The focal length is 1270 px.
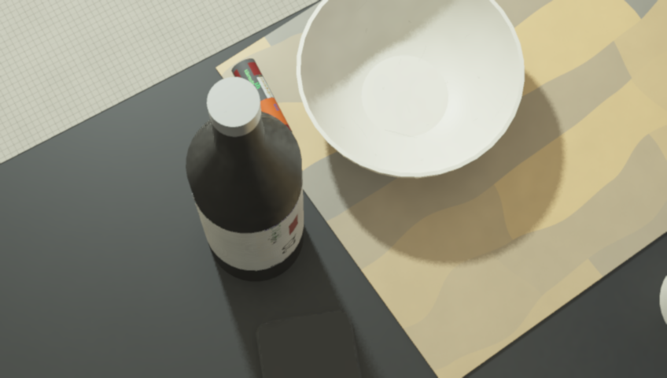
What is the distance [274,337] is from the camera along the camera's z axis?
3.206 feet

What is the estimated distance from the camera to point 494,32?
39.75 inches

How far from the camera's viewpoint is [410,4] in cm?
103.3

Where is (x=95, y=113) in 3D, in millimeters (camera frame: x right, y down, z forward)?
(-315, -100, 1681)

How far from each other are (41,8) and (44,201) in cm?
77.1

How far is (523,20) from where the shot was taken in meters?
1.062

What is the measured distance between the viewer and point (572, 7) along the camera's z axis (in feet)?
3.498

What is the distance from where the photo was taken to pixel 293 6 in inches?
68.09

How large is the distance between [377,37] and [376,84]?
39 mm

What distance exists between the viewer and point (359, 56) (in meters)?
1.042

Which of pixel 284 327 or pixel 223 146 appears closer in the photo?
pixel 223 146

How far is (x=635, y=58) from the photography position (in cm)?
105.4

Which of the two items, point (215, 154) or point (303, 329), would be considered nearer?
point (215, 154)

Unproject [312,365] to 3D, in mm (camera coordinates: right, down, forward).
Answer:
(-16, 135, 971)

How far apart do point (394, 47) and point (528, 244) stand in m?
0.195

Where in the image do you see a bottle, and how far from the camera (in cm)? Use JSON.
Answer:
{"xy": [247, 184], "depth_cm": 79.3}

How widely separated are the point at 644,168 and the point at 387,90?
21.7cm
